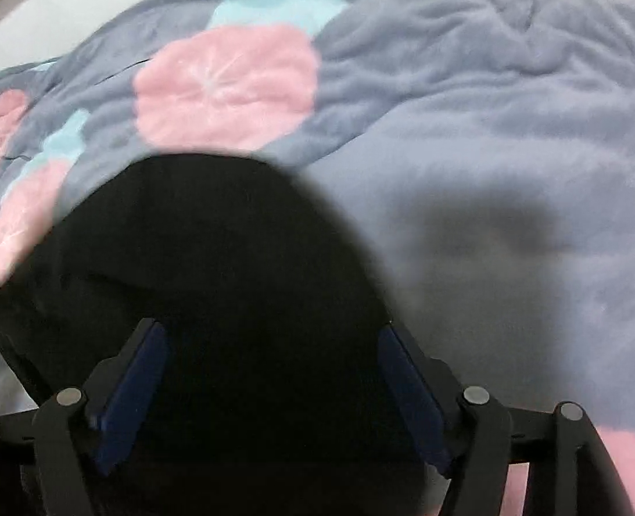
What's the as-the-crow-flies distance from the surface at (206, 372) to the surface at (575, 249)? I get 21.3 centimetres.
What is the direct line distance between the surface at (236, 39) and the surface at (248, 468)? The distance is about 35.6 centimetres.
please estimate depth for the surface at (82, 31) Looks like 42.7 centimetres.
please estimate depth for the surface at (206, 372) 16.5 centimetres.
